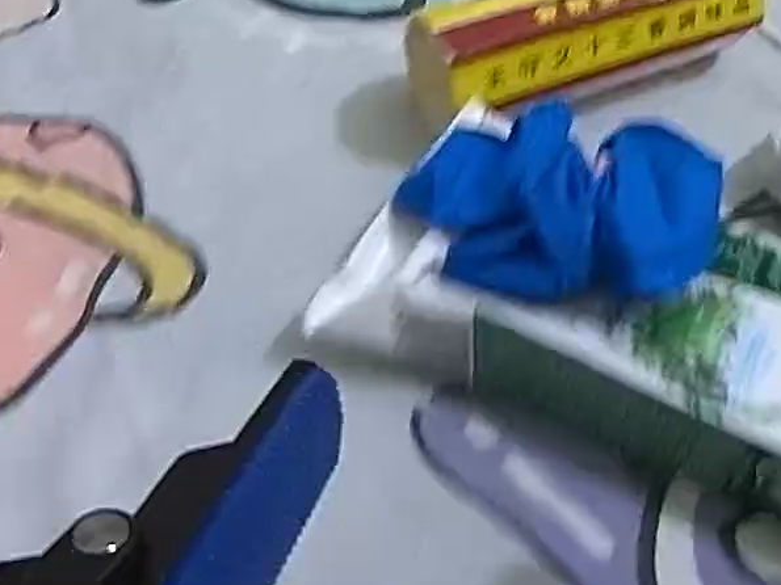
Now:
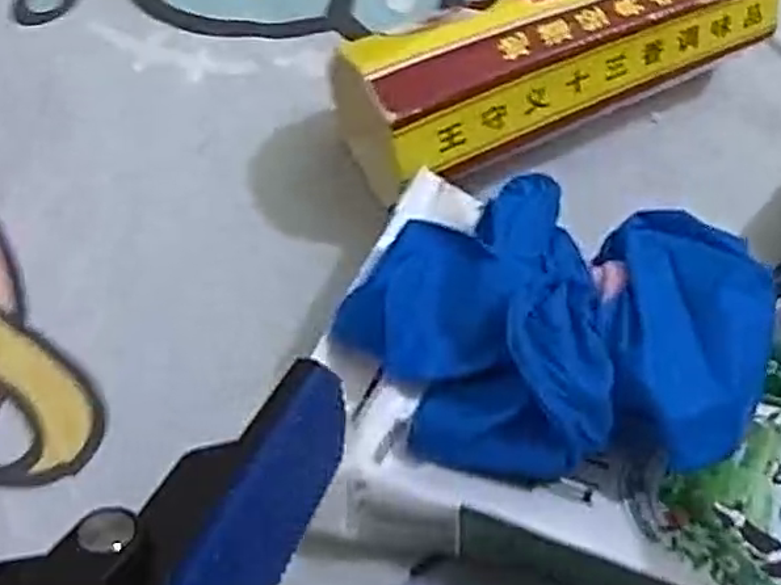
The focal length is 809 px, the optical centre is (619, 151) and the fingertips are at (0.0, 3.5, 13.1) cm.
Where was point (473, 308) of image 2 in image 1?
[500, 179]
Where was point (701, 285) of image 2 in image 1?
[667, 167]
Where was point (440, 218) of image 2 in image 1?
[482, 130]
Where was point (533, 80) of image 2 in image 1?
[560, 41]
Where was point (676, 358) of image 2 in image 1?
[642, 212]
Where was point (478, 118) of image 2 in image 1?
[516, 66]
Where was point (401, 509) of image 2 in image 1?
[431, 317]
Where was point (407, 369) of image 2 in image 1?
[447, 219]
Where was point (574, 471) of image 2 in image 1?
[563, 295]
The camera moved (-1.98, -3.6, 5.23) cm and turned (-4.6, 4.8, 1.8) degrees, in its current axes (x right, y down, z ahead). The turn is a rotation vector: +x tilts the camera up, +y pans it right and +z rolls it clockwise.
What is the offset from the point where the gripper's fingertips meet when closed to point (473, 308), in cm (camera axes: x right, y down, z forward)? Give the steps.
Same point in image 1: (500, 179)
Lens distortion: small
Without the rotation = (500, 179) rotated by (4.6, -4.8, -1.8) degrees = (430, 119)
Shift in y = 119 - 308 = -189 px
Pixels from centre = 119 - 151 = -32 px
Depth = (focal length * move down - pixels from centre * move ahead) / shift = (809 * (-3.6) - (-32) * 5.23) / (-189) = (-2912.4 - (-167.36)) / (-189) = -2745.04 / (-189) = 14.5 cm
Right of the camera = (x - centre x) * depth / focal length = (473 - 619) * 14.5 / 809 = -2.6 cm
Down from the camera = (y - centre y) * depth / focal length = (308 - 151) * 14.5 / 809 = 2.8 cm
Offset = (right, down, depth) - fingertips = (-2.6, 2.8, 14.5) - (0.0, 3.5, 13.1) = (-2.6, -0.7, 1.4) cm
Is that point where the fingertips would close? no
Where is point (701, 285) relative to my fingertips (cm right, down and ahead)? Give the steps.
Same point in image 1: (667, 167)
Lens distortion: small
Without the rotation = (667, 167) rotated by (4.6, -4.8, -1.8) degrees = (599, 102)
Shift in y = 102 - 285 = -183 px
Pixels from centre = 102 - 151 = -49 px
Depth = (focal length * move down - pixels from centre * move ahead) / shift = (809 * (-3.6) - (-49) * 5.23) / (-183) = (-2912.4 - (-256.27)) / (-183) = -2656.13 / (-183) = 14.5 cm
Right of the camera = (x - centre x) * depth / focal length = (701 - 619) * 14.5 / 809 = 1.5 cm
Down from the camera = (y - centre y) * depth / focal length = (285 - 151) * 14.5 / 809 = 2.4 cm
Offset = (right, down, depth) - fingertips = (1.5, 2.4, 14.5) - (0.0, 3.5, 13.1) = (1.5, -1.1, 1.4) cm
Is that point where the fingertips would close? no
